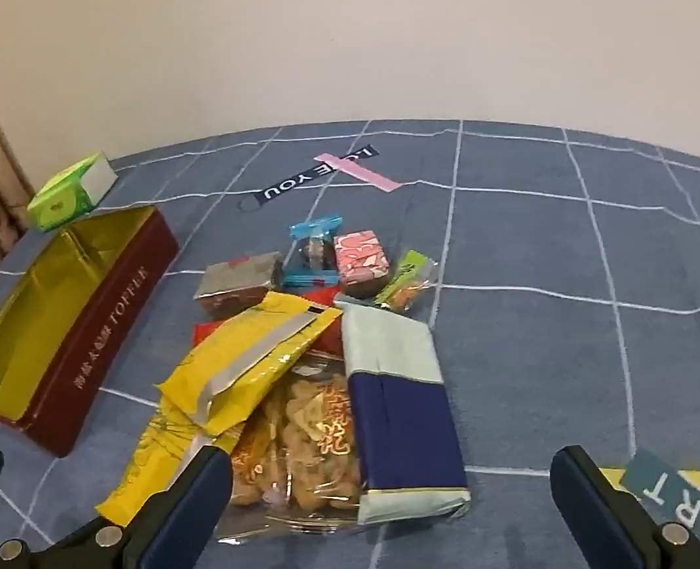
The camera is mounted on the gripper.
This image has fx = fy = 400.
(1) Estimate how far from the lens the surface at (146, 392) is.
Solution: Approximately 25.8 cm.
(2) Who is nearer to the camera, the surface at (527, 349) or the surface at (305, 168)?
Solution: The surface at (527, 349) is closer.
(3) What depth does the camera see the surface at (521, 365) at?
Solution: The depth is 21.7 cm.
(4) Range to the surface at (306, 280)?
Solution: 29.8 cm or so.
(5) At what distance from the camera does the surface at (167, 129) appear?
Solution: Approximately 61.6 cm.
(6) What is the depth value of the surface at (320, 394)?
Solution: 19.8 cm, roughly.
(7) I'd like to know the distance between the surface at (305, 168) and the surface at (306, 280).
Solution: They're about 19.2 cm apart.
